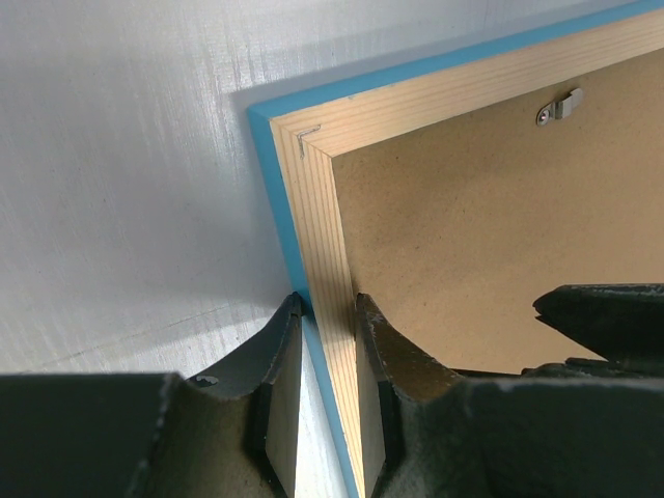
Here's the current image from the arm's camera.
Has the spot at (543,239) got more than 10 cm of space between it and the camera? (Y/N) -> Y.
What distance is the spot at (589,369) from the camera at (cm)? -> 10.9 cm.
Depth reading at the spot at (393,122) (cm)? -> 11.0 cm.
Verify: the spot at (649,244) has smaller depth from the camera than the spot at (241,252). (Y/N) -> N.
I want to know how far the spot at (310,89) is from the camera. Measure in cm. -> 11.2 cm.
